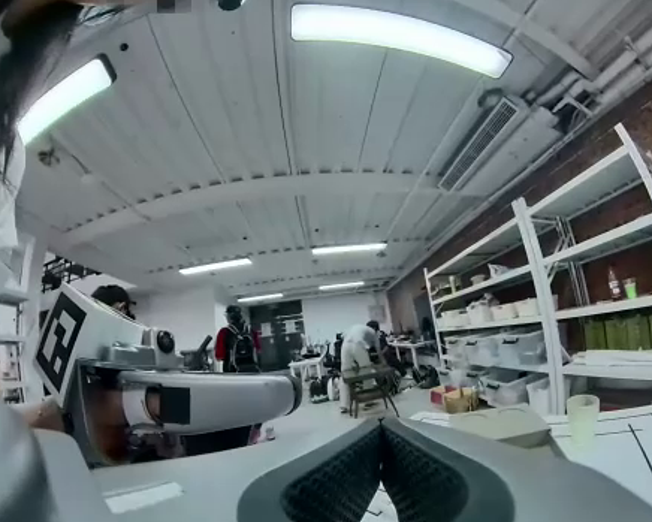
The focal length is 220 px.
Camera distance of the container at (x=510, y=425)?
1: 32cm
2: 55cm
1
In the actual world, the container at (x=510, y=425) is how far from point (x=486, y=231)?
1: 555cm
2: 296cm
2
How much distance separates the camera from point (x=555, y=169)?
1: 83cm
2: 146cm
2
